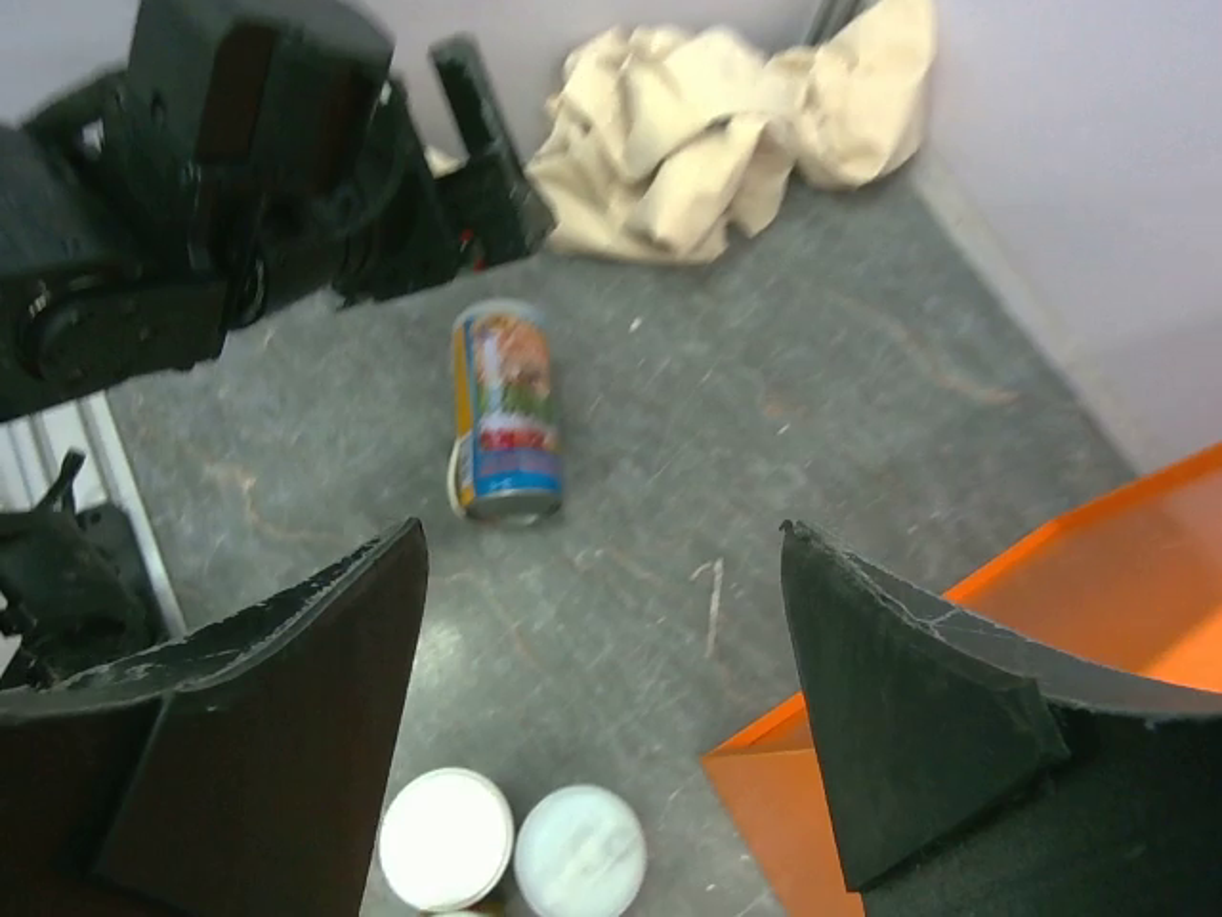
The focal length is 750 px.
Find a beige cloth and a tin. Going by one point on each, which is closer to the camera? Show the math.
Beige cloth: at (680, 132), depth ≈ 53.1 cm
Tin: at (506, 449), depth ≈ 47.3 cm
Compare the depths: 47.3 < 53.1
Closer: tin
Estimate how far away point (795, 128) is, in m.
0.65
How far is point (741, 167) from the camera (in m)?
0.55
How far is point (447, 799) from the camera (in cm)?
38.2
